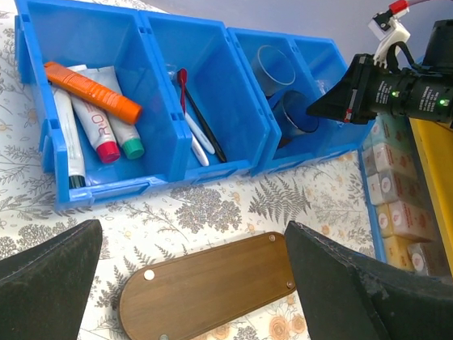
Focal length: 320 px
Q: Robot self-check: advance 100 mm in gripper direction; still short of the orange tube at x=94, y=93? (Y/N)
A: Y
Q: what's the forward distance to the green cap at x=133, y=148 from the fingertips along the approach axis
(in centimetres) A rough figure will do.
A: 25 cm
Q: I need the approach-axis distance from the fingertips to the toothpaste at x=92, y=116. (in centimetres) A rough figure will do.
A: 27 cm
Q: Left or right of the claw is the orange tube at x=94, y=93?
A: Left
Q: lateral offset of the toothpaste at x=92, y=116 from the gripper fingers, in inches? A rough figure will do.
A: Left 6 in
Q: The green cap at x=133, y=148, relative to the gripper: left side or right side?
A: Left
